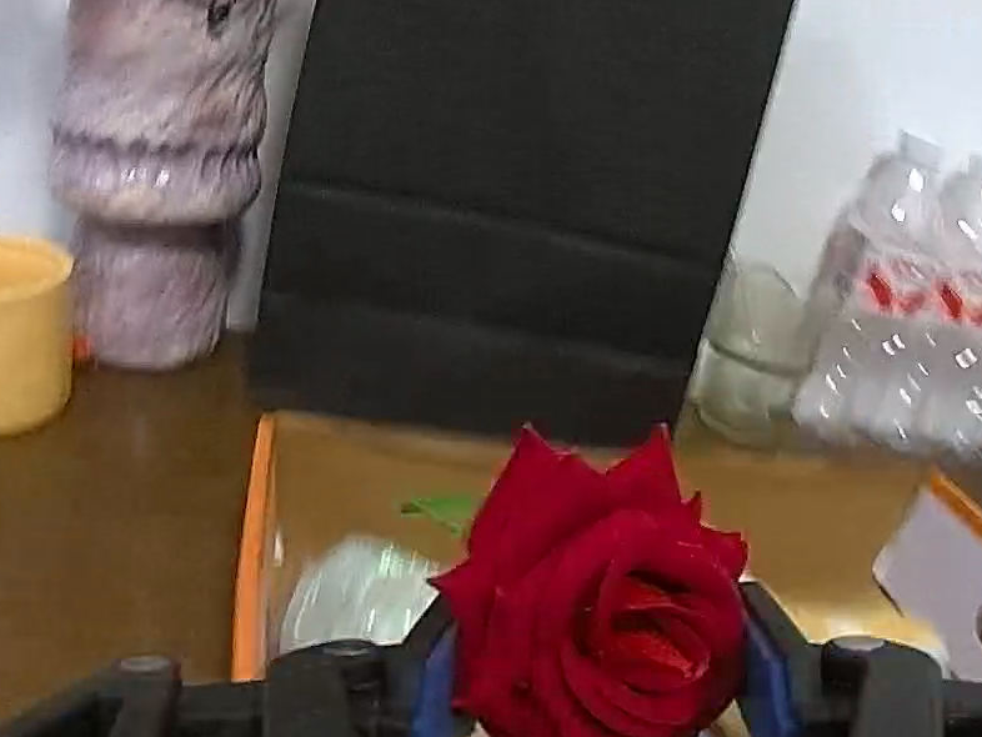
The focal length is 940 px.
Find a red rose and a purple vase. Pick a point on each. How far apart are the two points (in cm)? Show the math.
Red rose: at (594, 596), depth: about 12.8 cm
Purple vase: at (163, 111), depth: about 44.1 cm
Difference in the image plane: about 28.8 cm
Depth difference = 44.1 - 12.8 = 31.3 cm
Distance = sqrt(difference in the image plane^2 + depth difference^2) = sqrt(28.8^2 + 31.3^2) = 42.5 cm
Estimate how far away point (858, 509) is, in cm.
46.0
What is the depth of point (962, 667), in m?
0.41
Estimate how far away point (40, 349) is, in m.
0.41
